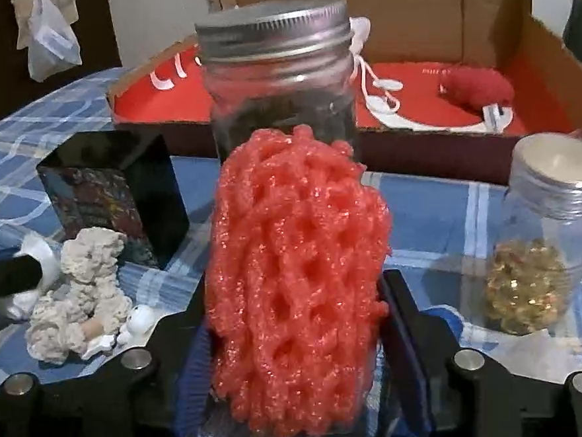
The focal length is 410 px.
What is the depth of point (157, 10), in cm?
154.2
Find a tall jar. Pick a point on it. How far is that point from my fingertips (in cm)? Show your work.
Where the fingertips would meet: at (302, 289), depth ≈ 12.9 cm
Tall jar: at (278, 63), depth ≈ 12.4 cm
Ahead = object depth - fingertip depth = 12.4 - 12.9 = -0.5 cm
Right of the fingertips ≈ -0.8 cm
Down from the fingertips ≈ -7.2 cm
Distance = √(ahead² + right² + down²) = √((-0.5)² + (-0.8)² + (-7.2)²) = 7.3 cm
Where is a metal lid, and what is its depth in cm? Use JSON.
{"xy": [278, 28], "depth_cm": 11.9}
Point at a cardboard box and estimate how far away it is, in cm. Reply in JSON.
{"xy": [447, 6], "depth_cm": 41.5}
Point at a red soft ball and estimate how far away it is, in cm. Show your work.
Location: (300, 236)
Opposite edges: (206, 278), (377, 285)
Apparent size = √((377 - 206)² + (285 - 278)²) = 171 px
Actual size ≈ 4.1 cm
Distance from the camera = focal length · actual size / apparent size = 410 · 4.1 / 171 = 9.8 cm
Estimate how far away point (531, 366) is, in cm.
11.7
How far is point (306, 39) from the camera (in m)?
0.122
